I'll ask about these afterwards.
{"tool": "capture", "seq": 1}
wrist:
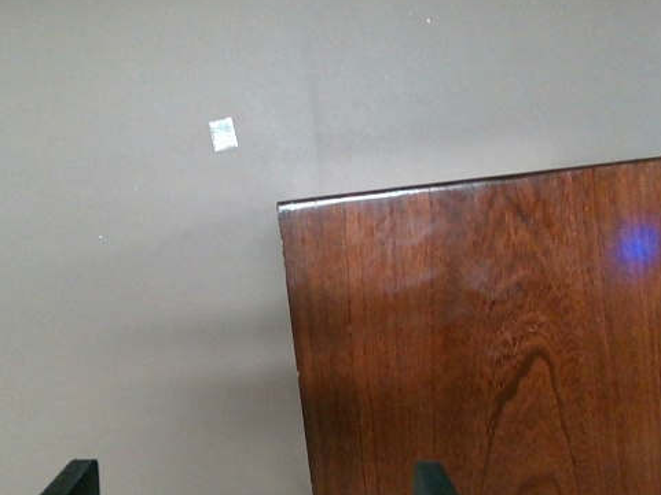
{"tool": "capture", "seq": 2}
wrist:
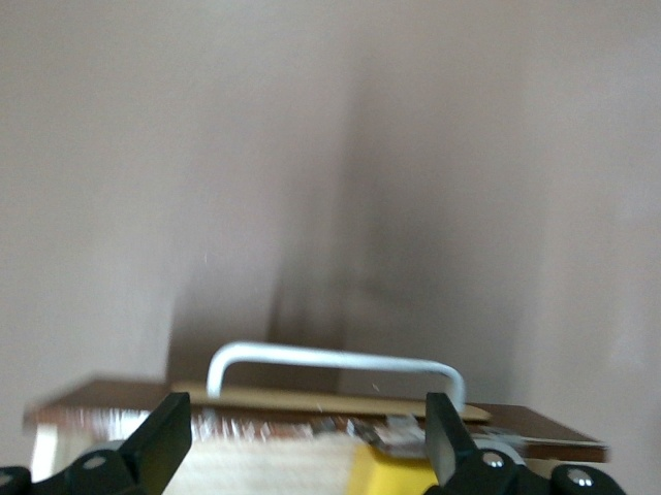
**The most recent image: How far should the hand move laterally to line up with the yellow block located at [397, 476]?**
Right 4.9 cm

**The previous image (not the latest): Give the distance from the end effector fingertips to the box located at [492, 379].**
~23.1 cm

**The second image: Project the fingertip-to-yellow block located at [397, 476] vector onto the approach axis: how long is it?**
~6.9 cm

